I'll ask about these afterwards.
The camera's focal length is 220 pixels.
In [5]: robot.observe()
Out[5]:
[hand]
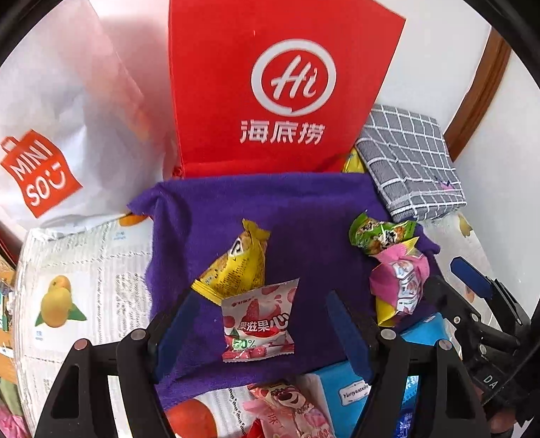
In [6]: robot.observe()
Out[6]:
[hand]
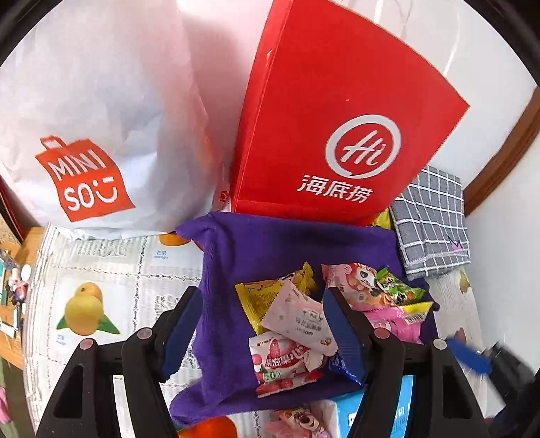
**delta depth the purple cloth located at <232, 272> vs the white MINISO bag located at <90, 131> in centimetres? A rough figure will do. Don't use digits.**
Fourteen centimetres.

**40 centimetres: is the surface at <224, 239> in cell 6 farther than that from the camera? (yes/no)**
No.

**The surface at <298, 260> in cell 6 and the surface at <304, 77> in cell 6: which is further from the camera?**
The surface at <298, 260> in cell 6.

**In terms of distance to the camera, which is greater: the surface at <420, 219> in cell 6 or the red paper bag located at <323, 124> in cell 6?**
The surface at <420, 219> in cell 6.

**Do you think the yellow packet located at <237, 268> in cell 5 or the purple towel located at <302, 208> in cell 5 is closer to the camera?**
The yellow packet.

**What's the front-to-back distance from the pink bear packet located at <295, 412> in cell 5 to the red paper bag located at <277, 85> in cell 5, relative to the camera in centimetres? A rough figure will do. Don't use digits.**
Seven centimetres.

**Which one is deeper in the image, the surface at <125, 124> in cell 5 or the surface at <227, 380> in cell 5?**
The surface at <125, 124> in cell 5.

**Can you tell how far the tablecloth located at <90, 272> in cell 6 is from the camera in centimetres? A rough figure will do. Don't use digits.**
Nineteen centimetres.

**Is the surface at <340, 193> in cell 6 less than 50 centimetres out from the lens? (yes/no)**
Yes.

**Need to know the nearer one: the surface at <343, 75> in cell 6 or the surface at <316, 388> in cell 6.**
The surface at <343, 75> in cell 6.

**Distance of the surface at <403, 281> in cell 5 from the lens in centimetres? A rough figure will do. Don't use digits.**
Fifteen centimetres.

